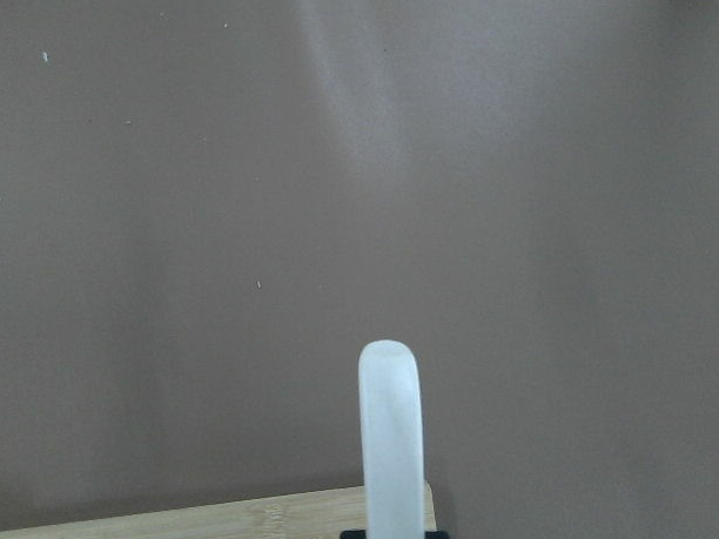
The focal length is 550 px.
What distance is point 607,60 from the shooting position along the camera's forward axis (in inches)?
14.56

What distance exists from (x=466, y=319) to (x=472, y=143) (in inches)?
4.46

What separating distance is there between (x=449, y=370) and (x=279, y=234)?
0.421 ft

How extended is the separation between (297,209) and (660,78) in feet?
0.860

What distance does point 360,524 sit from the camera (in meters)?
0.281

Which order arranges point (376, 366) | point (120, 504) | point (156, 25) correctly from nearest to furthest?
point (376, 366) → point (120, 504) → point (156, 25)

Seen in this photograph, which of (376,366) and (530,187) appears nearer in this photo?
(376,366)

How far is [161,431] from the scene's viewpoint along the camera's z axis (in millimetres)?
298

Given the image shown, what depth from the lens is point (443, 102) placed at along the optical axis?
35.3cm

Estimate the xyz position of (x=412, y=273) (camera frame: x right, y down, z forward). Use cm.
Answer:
(3.2, 0.2, 32.8)

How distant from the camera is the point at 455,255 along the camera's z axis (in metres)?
0.332

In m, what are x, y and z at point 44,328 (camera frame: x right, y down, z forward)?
(-0.176, 0.033, 0.304)

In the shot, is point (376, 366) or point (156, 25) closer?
point (376, 366)

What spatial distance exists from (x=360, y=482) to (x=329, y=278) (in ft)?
0.377

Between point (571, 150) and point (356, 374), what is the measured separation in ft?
0.653

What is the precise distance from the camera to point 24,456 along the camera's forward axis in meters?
0.290

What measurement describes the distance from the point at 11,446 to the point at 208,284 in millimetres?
134

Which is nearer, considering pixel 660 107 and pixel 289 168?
pixel 289 168

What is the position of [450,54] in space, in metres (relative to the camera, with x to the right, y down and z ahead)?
(0.060, -0.142, 0.361)

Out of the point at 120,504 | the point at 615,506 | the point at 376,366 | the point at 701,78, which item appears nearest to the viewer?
the point at 376,366

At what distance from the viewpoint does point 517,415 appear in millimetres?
316

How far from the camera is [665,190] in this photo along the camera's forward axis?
0.353 meters

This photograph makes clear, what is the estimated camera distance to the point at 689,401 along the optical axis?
32.5 cm
